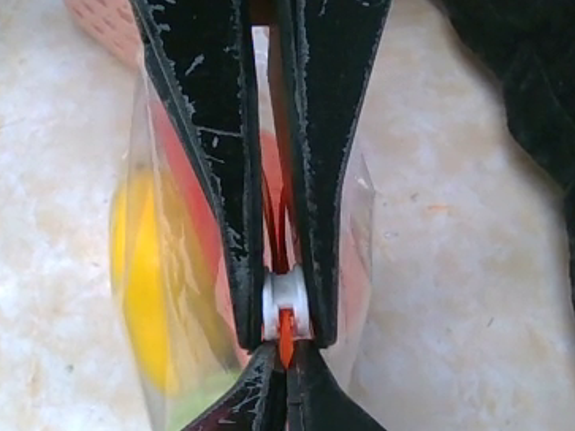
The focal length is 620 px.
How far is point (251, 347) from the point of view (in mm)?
134

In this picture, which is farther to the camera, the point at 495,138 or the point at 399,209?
the point at 495,138

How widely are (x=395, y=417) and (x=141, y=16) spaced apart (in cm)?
33.4

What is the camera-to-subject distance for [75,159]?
17.71 inches

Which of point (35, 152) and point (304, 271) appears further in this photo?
point (35, 152)

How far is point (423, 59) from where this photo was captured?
0.522 meters

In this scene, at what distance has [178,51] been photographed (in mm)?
99

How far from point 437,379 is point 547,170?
16.7cm

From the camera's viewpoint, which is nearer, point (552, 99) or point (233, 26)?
point (233, 26)

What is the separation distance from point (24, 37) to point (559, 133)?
0.406 metres

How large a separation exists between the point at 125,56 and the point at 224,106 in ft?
1.298

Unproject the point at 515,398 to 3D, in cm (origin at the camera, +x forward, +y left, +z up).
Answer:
(38.9, -14.8, -11.8)

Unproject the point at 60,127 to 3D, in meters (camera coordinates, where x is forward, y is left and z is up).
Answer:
(0.462, 0.165, 0.063)

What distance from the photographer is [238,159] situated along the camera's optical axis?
11.1 centimetres

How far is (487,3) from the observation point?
0.479 meters

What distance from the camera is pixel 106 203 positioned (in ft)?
1.427

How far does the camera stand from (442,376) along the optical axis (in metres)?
0.393

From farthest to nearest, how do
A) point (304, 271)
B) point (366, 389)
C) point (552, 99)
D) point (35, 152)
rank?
1. point (35, 152)
2. point (552, 99)
3. point (366, 389)
4. point (304, 271)

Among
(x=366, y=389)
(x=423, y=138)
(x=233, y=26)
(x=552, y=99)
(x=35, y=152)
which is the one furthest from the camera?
(x=423, y=138)

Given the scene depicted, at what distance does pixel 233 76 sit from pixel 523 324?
1.205 ft

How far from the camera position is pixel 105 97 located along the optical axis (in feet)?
1.569

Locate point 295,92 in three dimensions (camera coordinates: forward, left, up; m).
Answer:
(0.109, -0.001, 0.021)

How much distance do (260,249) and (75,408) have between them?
292mm
